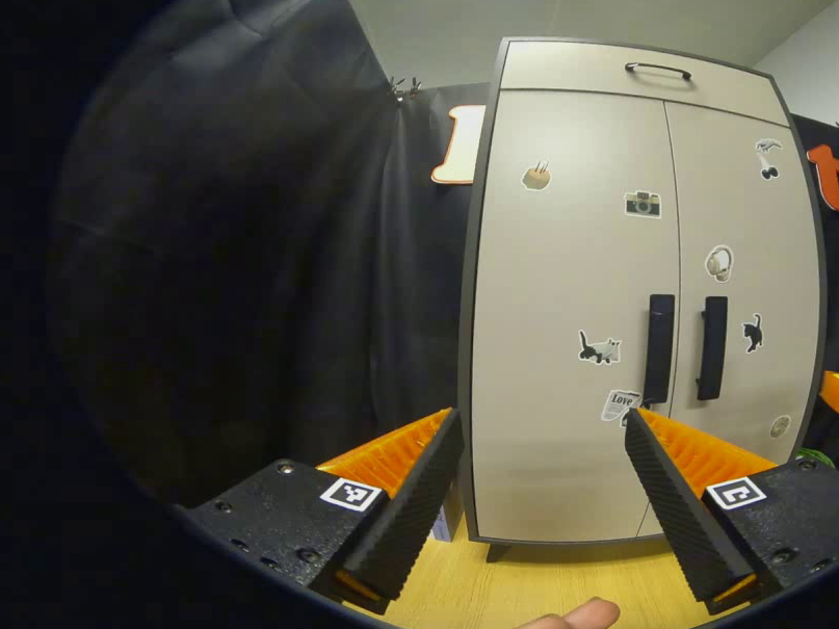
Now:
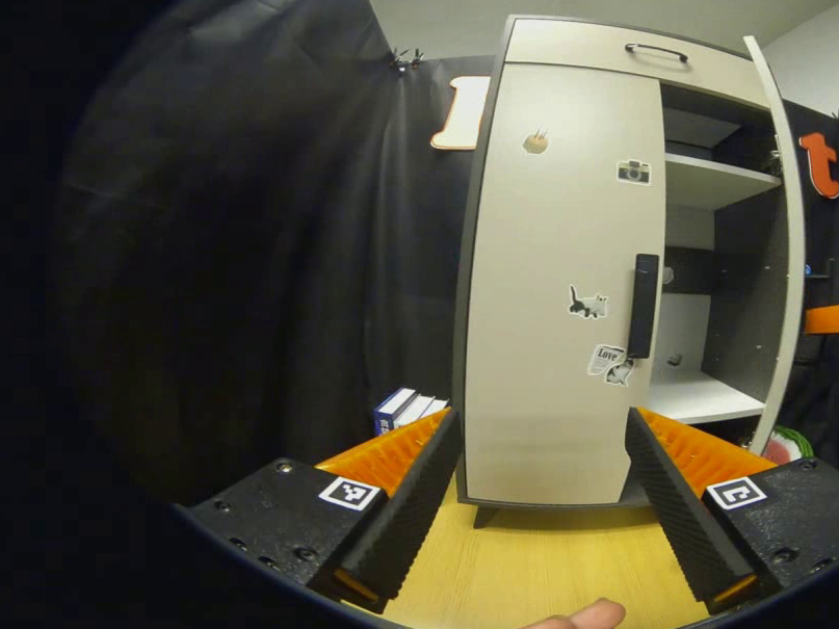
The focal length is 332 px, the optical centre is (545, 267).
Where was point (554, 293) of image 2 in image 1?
[564, 337]
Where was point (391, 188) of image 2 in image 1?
[392, 223]
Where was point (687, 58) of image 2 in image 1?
[691, 76]
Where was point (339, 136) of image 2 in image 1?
[336, 170]
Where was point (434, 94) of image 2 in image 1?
[433, 125]
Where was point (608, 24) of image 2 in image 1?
[607, 43]
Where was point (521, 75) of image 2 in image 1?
[518, 103]
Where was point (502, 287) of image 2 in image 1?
[507, 333]
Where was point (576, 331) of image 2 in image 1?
[588, 375]
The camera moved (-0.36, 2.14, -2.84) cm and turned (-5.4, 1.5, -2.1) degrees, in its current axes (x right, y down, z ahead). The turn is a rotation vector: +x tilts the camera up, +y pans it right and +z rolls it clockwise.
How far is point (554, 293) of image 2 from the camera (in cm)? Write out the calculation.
In image 1: (564, 337)
Lens distortion: too large to triangulate
Depth ≈ 41.8 cm
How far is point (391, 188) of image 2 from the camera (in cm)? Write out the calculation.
In image 1: (392, 223)
Lens distortion: too large to triangulate
Depth ≈ 87.2 cm
